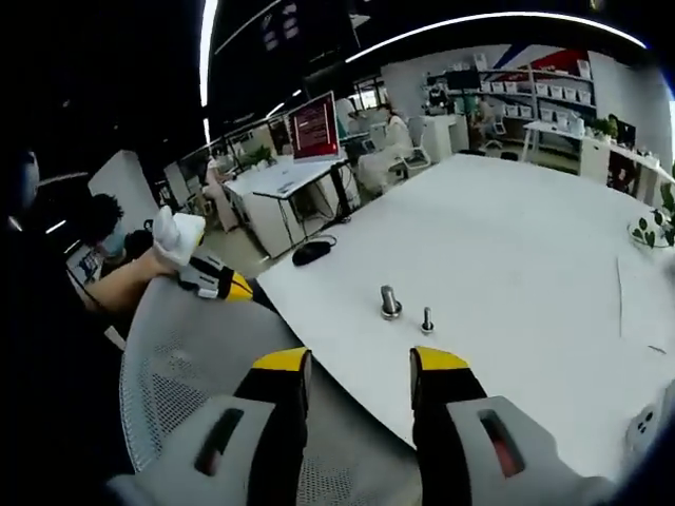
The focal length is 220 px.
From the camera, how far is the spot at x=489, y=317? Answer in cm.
31.3 cm

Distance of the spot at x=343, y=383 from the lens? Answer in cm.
30.0 cm

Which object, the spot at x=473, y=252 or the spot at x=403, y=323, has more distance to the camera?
the spot at x=473, y=252

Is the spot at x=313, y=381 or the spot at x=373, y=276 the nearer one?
the spot at x=313, y=381

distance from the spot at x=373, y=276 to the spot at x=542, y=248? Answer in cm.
41.9 cm

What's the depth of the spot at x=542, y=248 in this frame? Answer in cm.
38.2 cm

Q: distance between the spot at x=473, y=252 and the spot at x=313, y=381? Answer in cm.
42.0 cm

